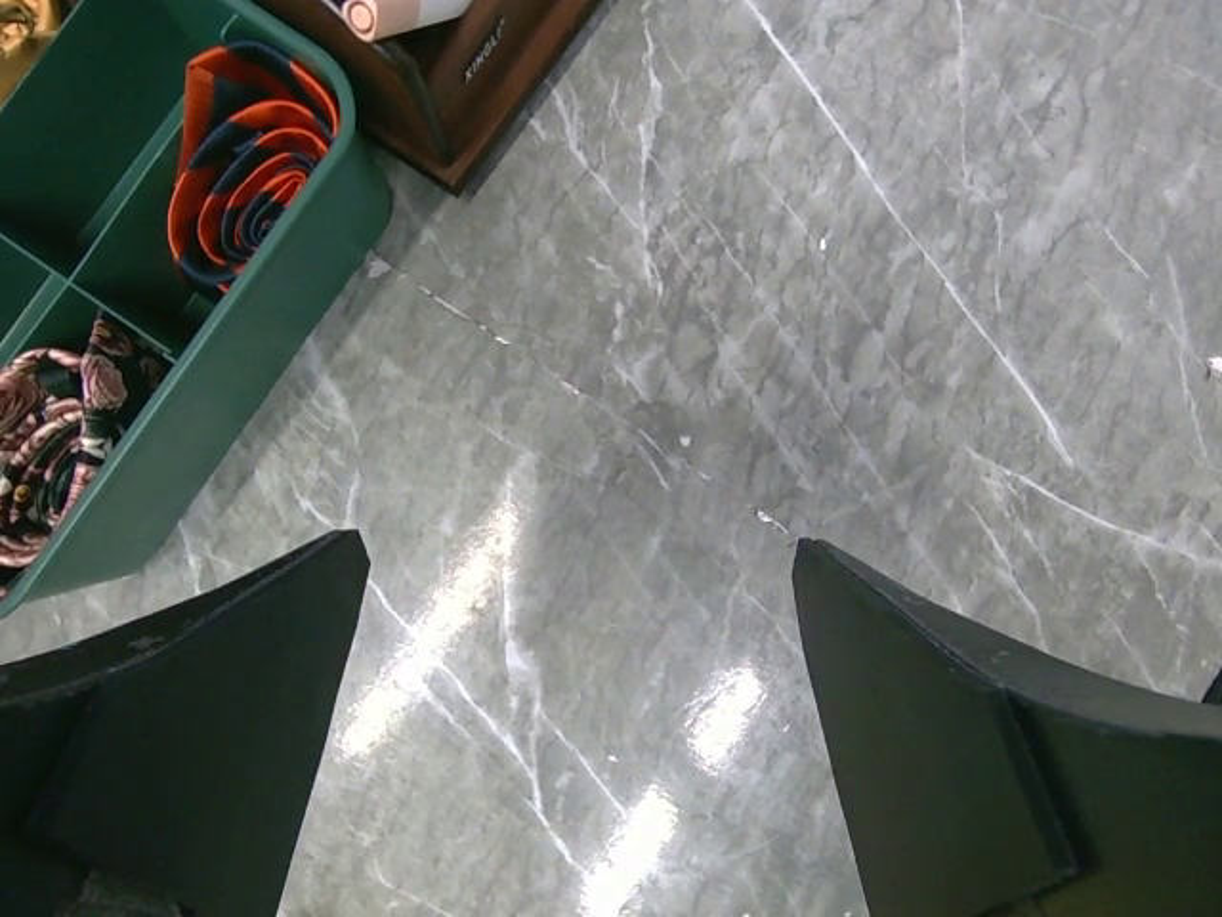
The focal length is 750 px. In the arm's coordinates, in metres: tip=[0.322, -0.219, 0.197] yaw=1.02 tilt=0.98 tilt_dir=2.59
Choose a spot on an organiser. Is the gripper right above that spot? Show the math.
Organiser: pixel (90, 123)
Where the gripper would land: (599, 544)
Error right in the image: about -0.213 m
Error up in the image: about 0.171 m
Image right, in the arm's axes = (cos(yaw), sin(yaw)) = (cos(1.02), sin(1.02)) = (0.523, 0.852)
Image up, in the arm's axes = (-sin(yaw), cos(yaw)) = (-0.852, 0.523)
Move = error right * image right + error up * image up = -0.213 * (0.523, 0.852) + 0.171 * (-0.852, 0.523) = (-0.257, -0.092) m
New position = tip + move = (0.322, -0.219) + (-0.257, -0.092) = (0.065, -0.311) m
Distance to move = sqrt((-0.257)^2 + (-0.092)^2) = 0.273 m
Lined up (within 0.02 m)? 0.273 >= 0.02, so no
